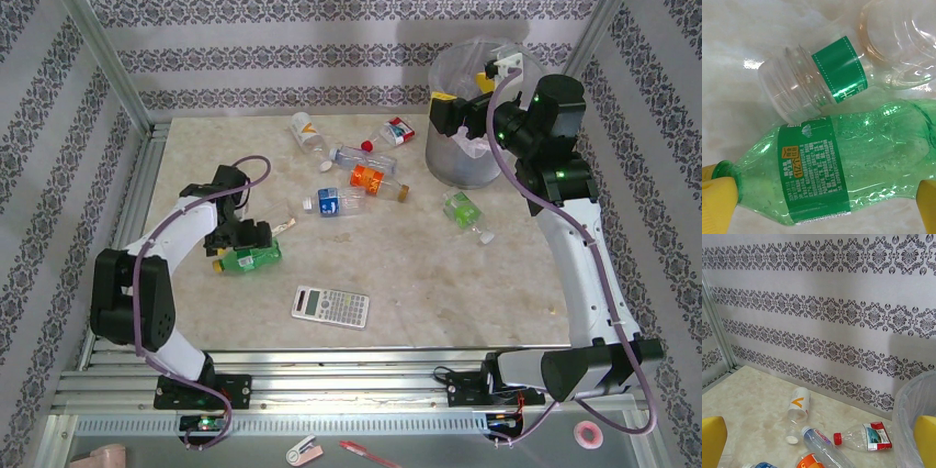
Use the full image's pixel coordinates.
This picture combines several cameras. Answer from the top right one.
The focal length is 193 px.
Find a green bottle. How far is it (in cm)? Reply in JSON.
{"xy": [867, 156], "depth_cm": 9.6}
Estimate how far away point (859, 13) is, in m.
0.126
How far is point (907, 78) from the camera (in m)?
0.141
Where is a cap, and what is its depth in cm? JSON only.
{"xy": [703, 172], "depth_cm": 11.7}
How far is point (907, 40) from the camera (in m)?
0.133
